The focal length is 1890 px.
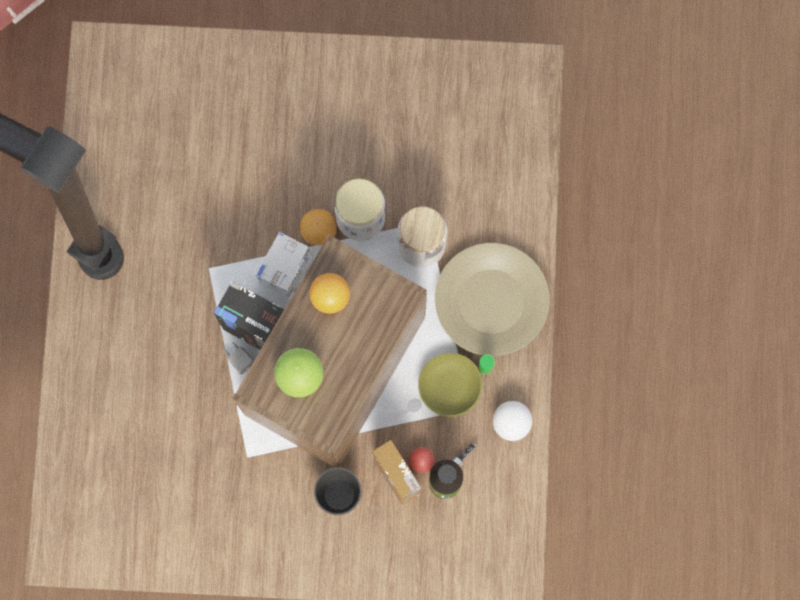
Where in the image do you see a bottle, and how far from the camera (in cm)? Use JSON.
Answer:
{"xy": [445, 479], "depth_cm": 306.2}

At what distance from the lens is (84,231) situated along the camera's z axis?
2.915 meters

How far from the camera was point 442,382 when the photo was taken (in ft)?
10.687

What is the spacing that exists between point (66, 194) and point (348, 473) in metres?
0.807

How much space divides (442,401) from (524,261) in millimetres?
283

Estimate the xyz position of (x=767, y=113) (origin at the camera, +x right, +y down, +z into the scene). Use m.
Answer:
(0.805, -0.408, 4.130)

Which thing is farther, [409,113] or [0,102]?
[0,102]

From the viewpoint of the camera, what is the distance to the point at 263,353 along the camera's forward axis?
9.943 feet

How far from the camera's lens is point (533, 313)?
128.77 inches

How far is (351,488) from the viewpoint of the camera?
3.225 m

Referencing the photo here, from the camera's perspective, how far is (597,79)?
4144 millimetres

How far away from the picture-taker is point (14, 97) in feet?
13.578

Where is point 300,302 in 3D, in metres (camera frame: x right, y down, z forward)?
(-0.161, 0.004, 3.045)

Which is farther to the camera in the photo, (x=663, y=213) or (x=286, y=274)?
(x=663, y=213)

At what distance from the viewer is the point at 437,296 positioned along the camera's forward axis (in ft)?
10.715

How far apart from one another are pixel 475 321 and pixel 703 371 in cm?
92.0

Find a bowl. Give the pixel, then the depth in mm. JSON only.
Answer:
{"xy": [450, 384], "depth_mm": 3257}

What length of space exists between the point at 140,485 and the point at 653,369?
1280 mm
